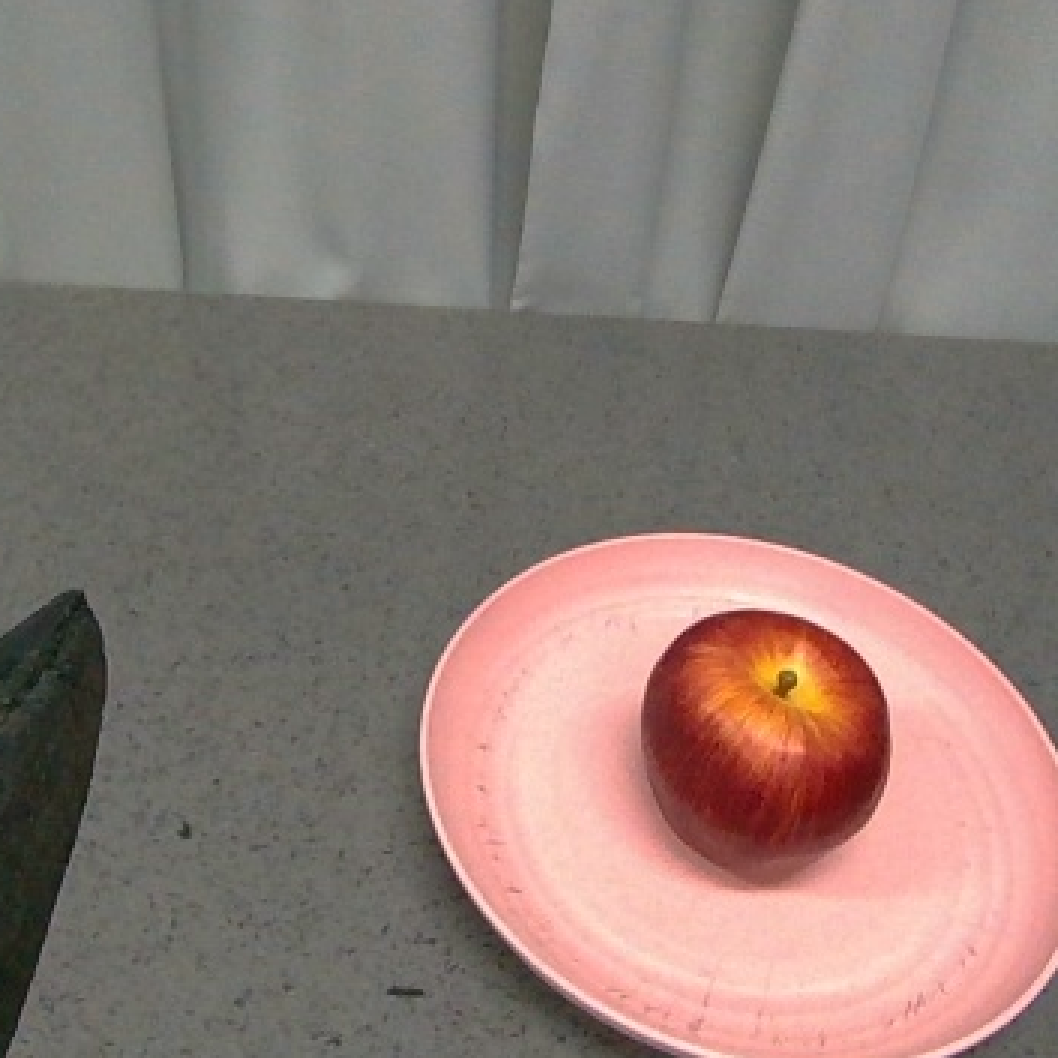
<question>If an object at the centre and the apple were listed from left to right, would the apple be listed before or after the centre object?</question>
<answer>after</answer>
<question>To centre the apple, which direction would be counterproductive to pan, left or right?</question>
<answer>left</answer>
